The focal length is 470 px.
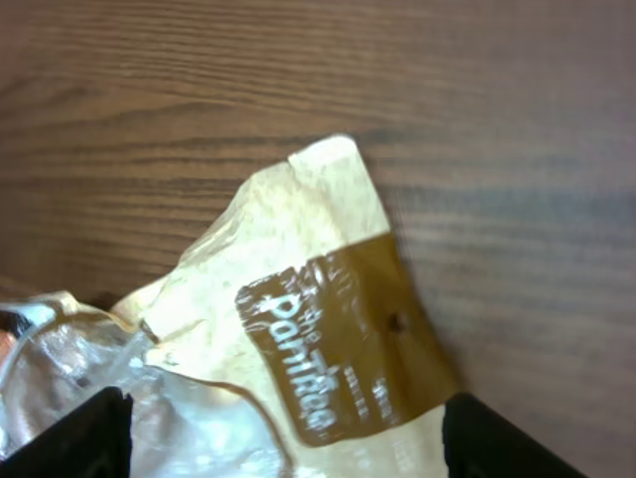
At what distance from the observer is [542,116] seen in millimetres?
187

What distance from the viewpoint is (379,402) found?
175 mm

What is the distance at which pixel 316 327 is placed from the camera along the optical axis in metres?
0.177

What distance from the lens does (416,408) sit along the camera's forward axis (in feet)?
0.584

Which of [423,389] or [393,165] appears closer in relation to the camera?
[423,389]

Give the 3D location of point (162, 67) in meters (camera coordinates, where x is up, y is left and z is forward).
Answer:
(0.092, 0.084, 0.246)

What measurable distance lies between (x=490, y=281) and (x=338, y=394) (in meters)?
0.075

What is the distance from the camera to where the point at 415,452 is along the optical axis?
0.178 m

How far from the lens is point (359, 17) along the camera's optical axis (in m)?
0.215

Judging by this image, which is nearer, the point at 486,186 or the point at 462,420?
the point at 462,420

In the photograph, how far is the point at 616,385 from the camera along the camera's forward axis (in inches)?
6.69

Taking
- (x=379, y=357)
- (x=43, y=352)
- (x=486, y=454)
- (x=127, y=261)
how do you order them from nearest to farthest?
(x=486, y=454) → (x=379, y=357) → (x=43, y=352) → (x=127, y=261)

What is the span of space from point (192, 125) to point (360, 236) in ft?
0.365

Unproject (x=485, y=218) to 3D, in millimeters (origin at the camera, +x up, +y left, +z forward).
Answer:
(8, -67, 190)

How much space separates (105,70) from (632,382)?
29.0 centimetres

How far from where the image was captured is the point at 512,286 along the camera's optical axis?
18.4cm

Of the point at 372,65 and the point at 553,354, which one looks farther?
the point at 372,65

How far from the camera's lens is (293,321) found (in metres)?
0.178

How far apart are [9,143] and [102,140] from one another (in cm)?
7.2

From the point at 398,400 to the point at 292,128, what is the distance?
12.8 centimetres

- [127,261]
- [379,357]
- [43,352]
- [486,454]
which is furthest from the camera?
[127,261]

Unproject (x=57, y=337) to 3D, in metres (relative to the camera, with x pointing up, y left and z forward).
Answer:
(-0.043, 0.114, 0.198)

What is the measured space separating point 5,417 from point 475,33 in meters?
0.266
